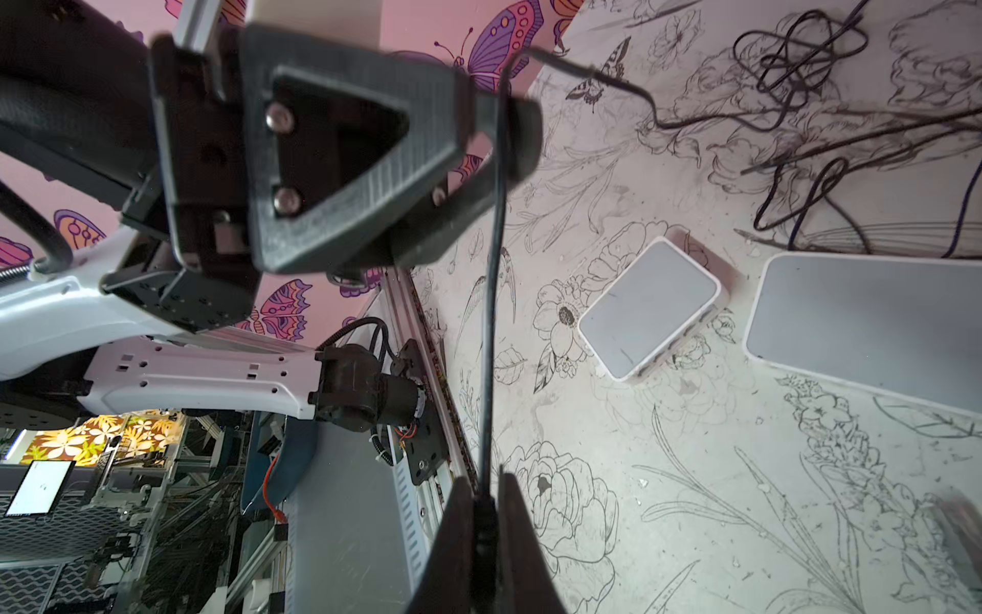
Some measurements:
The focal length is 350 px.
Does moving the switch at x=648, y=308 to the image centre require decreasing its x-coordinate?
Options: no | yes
yes
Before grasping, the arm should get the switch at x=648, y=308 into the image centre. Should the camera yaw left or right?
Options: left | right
right
